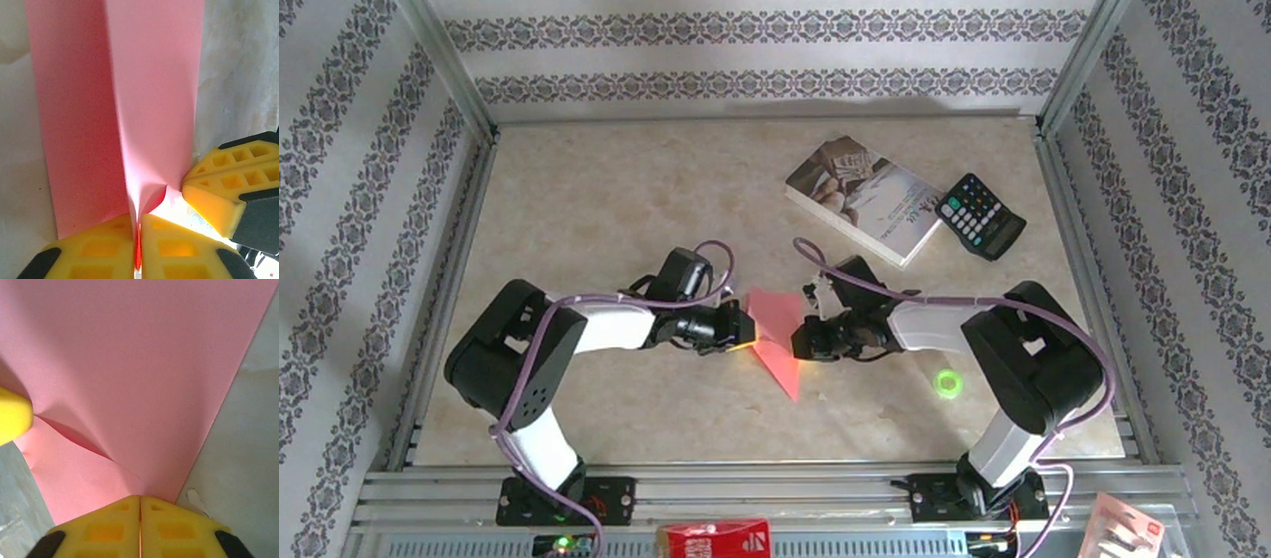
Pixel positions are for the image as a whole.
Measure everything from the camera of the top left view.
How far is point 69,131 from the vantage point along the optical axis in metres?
0.078

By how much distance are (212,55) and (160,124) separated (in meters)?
0.065

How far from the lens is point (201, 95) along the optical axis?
0.147 metres

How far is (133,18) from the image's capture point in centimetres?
9.0

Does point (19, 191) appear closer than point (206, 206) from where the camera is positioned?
Yes

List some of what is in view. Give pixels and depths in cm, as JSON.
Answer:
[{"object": "paper", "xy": [123, 105], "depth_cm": 9.5}]

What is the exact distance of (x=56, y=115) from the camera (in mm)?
74

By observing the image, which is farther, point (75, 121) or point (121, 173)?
point (121, 173)

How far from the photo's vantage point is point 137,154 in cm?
10.7

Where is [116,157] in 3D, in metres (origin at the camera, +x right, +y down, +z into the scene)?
(-0.010, 0.008, 0.097)

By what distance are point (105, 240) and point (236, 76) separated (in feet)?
0.538

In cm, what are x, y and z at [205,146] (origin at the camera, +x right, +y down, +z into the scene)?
(4.8, 0.5, 16.8)

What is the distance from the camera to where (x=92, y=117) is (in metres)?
0.084

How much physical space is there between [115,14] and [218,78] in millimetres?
100

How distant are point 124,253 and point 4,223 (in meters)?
0.039

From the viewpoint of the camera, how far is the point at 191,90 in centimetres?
13.5

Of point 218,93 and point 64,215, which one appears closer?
point 64,215

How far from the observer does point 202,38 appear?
13.3 centimetres
